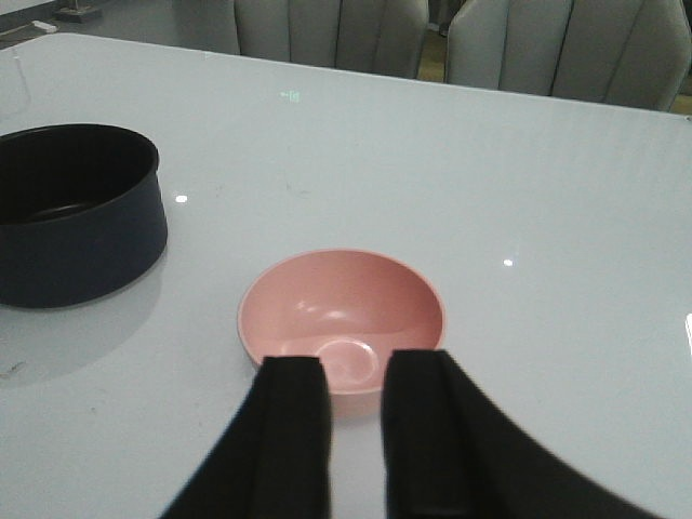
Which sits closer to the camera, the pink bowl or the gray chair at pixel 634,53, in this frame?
The pink bowl.
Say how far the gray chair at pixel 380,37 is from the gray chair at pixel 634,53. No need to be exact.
Roughly 54 centimetres.
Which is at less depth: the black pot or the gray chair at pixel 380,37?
The black pot.
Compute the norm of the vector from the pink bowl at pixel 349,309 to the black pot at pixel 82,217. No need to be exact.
Roughly 20 centimetres.
